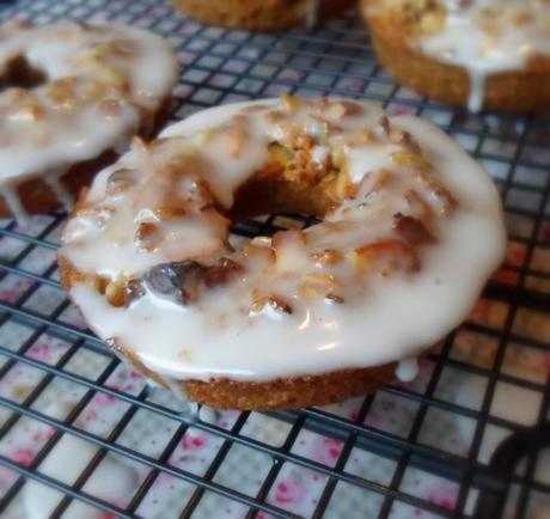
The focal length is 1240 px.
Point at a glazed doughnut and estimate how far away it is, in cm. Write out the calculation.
Position in the image: (285, 279)
Opposite edges: (62, 279), (500, 225)
Size in the image = √((500 − 62)² + (279 − 225)²) = 441 px
Actual size ≈ 8.3 cm
Distance from the camera = focal length × actual size ÷ size in the image = 1240 × 8.3 ÷ 441 = 23.3 cm
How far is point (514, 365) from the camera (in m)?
0.25
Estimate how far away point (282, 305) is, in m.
0.22
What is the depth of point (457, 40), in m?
0.30
